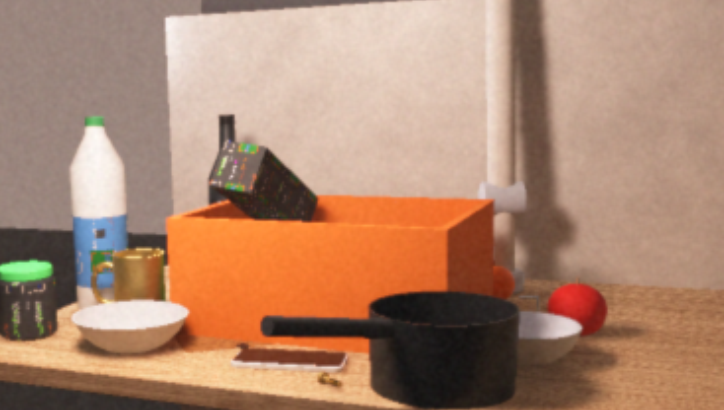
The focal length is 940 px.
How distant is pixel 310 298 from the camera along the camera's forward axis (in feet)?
4.142

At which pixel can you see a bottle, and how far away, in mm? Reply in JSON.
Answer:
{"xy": [97, 209], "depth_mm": 1435}

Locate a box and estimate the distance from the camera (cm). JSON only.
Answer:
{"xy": [261, 184], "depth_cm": 135.4}

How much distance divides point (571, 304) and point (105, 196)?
703mm

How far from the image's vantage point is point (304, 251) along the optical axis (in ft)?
4.121

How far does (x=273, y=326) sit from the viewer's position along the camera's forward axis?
3.061ft

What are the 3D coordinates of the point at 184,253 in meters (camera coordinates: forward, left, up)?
(1.315, 0.252, -0.069)

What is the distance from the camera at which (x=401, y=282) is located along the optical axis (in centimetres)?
122.0

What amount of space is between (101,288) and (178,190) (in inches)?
18.06

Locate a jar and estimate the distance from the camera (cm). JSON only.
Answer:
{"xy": [26, 302], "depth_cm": 127.4}

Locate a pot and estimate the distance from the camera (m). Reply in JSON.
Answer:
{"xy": [429, 351], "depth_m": 1.032}

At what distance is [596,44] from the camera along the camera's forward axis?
1634 mm

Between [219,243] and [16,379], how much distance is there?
333 mm

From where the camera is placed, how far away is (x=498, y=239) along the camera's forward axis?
1.588 m

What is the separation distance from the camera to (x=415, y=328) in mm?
1032

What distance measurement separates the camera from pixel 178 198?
1881 millimetres

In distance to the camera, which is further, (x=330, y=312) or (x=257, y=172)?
(x=257, y=172)

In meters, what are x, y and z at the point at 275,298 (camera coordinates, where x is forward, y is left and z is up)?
(1.279, 0.119, -0.129)

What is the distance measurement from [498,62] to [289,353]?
63.5cm
